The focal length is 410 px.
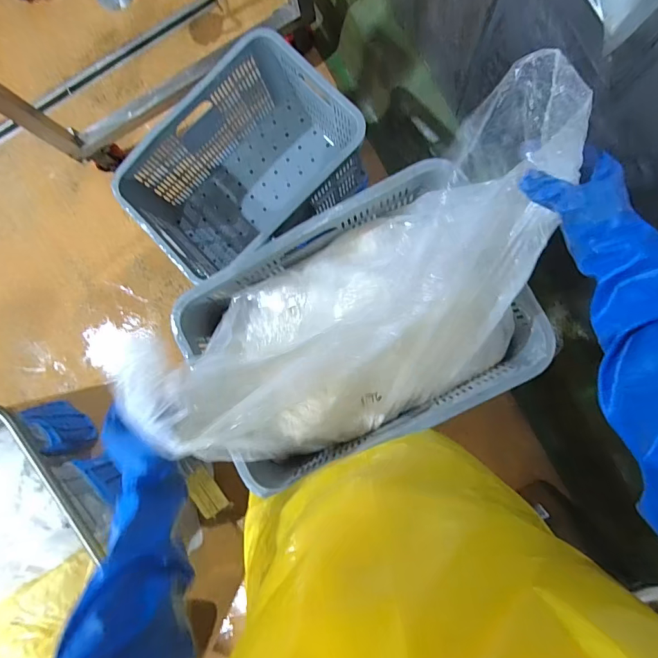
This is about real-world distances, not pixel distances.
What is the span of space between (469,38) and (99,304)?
149.8 centimetres

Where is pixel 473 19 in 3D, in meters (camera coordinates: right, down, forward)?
(0.333, -0.714, 0.946)

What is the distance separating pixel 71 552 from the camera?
89.8 cm

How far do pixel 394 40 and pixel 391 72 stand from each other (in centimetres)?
9.5

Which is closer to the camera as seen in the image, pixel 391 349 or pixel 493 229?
pixel 493 229

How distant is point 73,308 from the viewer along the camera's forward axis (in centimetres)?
161.0

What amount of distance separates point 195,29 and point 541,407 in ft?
6.395

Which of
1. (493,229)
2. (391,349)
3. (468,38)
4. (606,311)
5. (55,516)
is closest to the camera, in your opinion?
(606,311)

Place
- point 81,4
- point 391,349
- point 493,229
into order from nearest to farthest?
point 493,229
point 391,349
point 81,4

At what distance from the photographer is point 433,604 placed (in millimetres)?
206

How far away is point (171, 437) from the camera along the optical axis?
485mm

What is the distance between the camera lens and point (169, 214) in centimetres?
119.7

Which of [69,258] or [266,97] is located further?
[69,258]

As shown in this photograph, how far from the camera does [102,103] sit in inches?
65.61

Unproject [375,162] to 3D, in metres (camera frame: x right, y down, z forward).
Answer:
(0.173, -0.620, 1.525)

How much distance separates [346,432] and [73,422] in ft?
2.235

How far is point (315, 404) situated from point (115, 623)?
0.405 metres

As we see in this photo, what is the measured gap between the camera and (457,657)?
0.563 ft

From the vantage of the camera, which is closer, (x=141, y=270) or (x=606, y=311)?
(x=606, y=311)

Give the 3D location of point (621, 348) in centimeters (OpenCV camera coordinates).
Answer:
(28.6, 1.9, 40.2)

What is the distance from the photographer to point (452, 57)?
1.145 m

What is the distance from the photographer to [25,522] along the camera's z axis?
858 millimetres

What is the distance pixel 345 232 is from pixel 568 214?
14.68 inches
